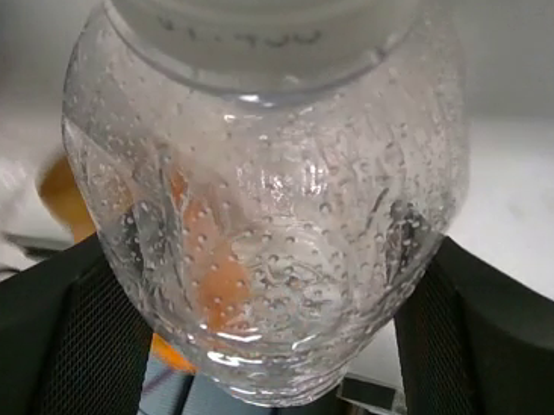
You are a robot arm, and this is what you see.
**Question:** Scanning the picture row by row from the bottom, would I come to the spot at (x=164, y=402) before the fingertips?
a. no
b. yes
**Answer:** b

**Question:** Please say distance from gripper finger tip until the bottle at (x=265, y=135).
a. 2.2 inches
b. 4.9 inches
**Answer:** a

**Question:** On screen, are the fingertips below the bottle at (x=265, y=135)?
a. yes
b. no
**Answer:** a

